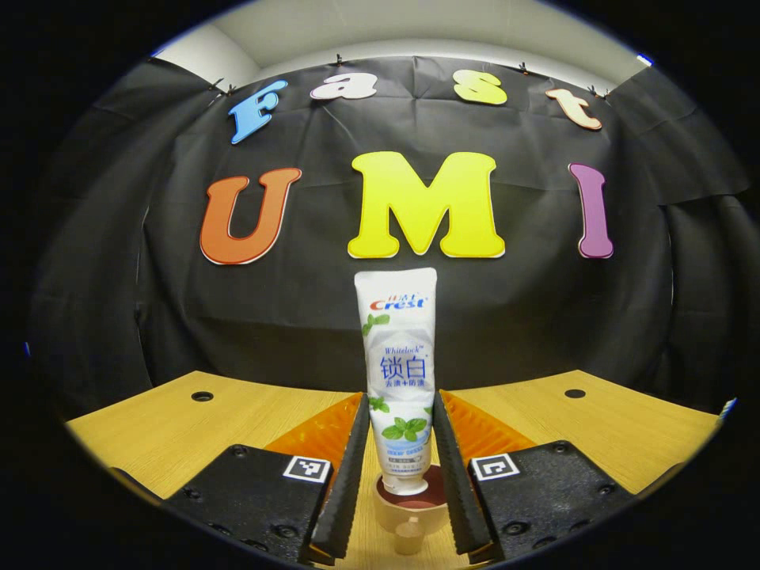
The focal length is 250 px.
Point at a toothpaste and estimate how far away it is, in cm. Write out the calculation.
Pixel: (397, 372)
Endpoints: (366, 383), (435, 383)
Span in the image = 435 - 366 = 69 px
Physical span ≈ 3.5 cm
Depth = focal length × physical span / span in the image = 250 × 3.5 / 69 = 12.7 cm
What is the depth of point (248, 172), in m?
0.53
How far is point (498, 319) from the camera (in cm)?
57.1
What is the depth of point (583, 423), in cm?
30.2
